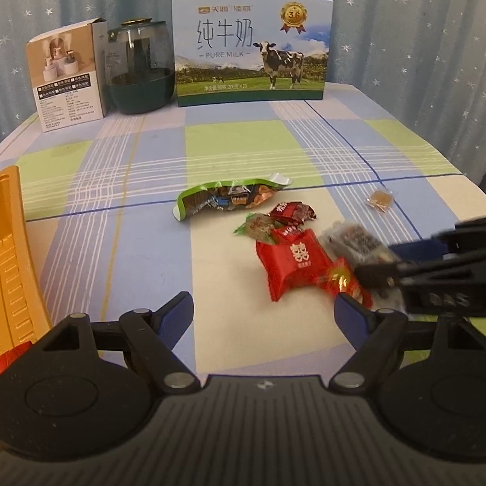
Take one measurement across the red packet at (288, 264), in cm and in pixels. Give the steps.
Real span ≈ 4.7 cm
Opposite edges: (266, 271), (325, 253)
Span in pixels = sqrt((325 - 266)^2 + (271 - 253)^2) = 62 px
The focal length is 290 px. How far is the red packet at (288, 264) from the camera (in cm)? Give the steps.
Distance from the camera = focal length * real span / span in pixels = 290 * 4.7 / 62 = 22.0 cm
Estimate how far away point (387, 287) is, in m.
0.173
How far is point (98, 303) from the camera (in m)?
0.197
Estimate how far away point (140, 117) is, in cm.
44.0
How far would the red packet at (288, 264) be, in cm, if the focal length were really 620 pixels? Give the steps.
Distance from the camera = focal length * real span / span in pixels = 620 * 4.7 / 62 = 47.0 cm
